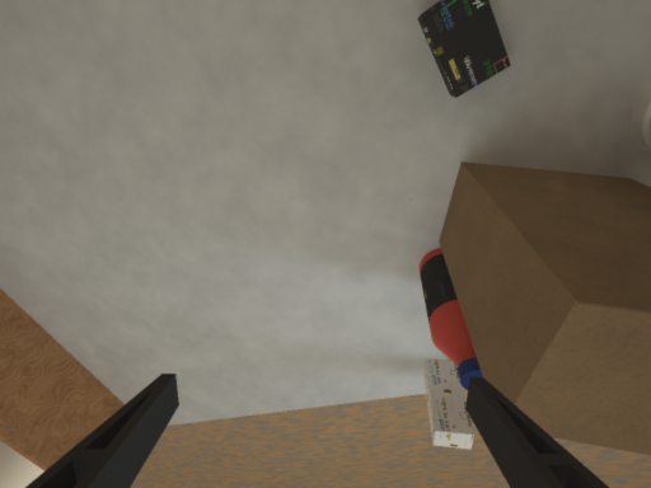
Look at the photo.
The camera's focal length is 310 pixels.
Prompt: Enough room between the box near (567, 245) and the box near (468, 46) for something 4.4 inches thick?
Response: no

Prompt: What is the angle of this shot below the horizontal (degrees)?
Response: 59

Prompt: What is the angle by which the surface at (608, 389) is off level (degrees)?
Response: 0

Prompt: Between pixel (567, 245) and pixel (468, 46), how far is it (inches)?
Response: 7.7

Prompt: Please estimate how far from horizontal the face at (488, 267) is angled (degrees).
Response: 90

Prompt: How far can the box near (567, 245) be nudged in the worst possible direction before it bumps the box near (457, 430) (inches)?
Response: 8.4

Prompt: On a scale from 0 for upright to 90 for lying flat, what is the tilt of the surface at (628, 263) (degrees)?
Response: 0

